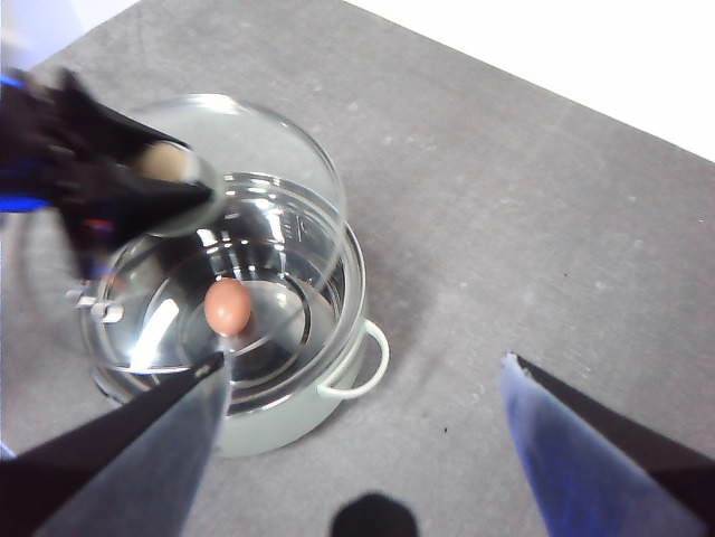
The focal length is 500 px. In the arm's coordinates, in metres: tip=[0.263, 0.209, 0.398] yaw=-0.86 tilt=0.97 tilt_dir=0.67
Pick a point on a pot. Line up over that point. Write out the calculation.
Pot: at (336, 382)
Where the gripper would land: below the picture
Error right in the picture ≈ -0.003 m
Error up in the picture ≈ 0.099 m
Picture right, in the arm's axes = (cos(yaw), sin(yaw)) = (cos(-0.86), sin(-0.86)) = (0.652, -0.758)
Picture up, in the arm's axes = (-sin(yaw), cos(yaw)) = (0.758, 0.652)
Move = error right × picture right + error up × picture up = -0.003 × (0.652, -0.758) + 0.099 × (0.758, 0.652) = (0.073, 0.067) m
Target = tip + move = (0.263, 0.209) + (0.073, 0.067) = (0.336, 0.276) m
Length of the move = √(0.073² + 0.067²) = 0.099 m
Already lined up (within 0.02 m)? 0.099 ≥ 0.02, so no
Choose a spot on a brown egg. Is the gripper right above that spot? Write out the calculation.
Brown egg: at (229, 308)
Where the gripper would land: below the picture
Error right in the picture ≈ -0.103 m
Error up in the picture ≈ 0.172 m
Picture right, in the arm's axes = (cos(yaw), sin(yaw)) = (cos(-0.86), sin(-0.86)) = (0.652, -0.758)
Picture up, in the arm's axes = (-sin(yaw), cos(yaw)) = (0.758, 0.652)
Move = error right × picture right + error up × picture up = -0.103 × (0.652, -0.758) + 0.172 × (0.758, 0.652) = (0.063, 0.190) m
Target = tip + move = (0.263, 0.209) + (0.063, 0.190) = (0.326, 0.399) m
Length of the move = √(0.063² + 0.190²) = 0.200 m
Lined up (within 0.02 m)? 0.200 ≥ 0.02, so no
